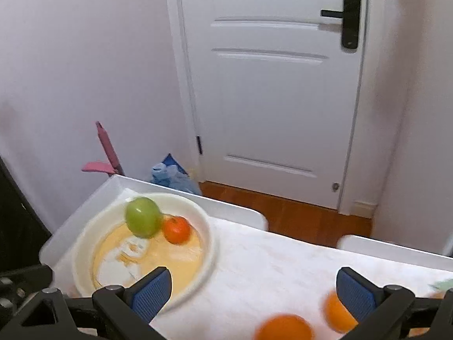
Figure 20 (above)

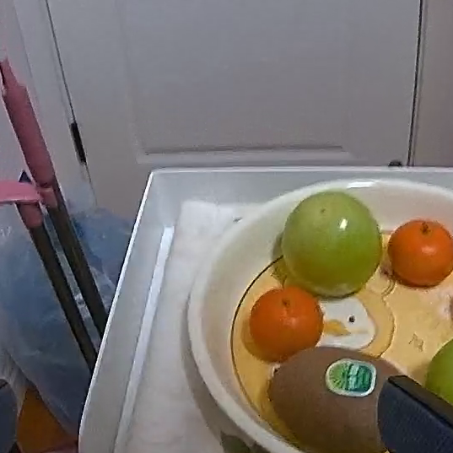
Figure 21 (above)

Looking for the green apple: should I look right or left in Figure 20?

left

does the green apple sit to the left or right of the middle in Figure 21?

right

